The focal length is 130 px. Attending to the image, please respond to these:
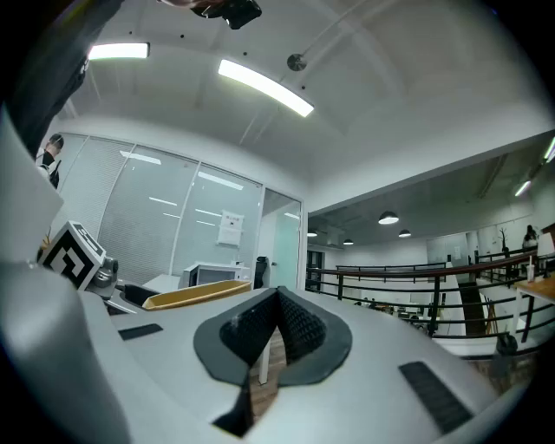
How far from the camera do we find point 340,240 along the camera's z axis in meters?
5.659

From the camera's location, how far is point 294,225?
2.642 meters

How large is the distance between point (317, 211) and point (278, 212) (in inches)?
30.44

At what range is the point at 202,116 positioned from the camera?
177.9 cm

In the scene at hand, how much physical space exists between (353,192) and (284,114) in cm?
187.7

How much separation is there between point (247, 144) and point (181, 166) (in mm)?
1234

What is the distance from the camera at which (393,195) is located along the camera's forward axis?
10.392 feet

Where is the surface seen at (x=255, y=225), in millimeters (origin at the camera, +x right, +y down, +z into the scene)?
(-359, 17, 2030)

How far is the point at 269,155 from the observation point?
95.72 inches

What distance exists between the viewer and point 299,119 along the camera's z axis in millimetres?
2108

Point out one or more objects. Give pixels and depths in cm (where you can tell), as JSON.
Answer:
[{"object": "container", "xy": [192, 295]}, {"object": "microwave", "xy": [212, 276], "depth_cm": 91.3}]

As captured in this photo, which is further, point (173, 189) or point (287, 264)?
point (287, 264)

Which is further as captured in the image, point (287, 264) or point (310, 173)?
point (310, 173)

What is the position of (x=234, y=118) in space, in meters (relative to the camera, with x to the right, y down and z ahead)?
(-0.823, -1.984, 2.019)

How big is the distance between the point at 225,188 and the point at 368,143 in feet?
8.064

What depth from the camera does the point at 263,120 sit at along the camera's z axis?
205.3cm

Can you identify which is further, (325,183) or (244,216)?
(325,183)

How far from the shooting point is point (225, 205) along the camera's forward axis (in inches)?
71.83
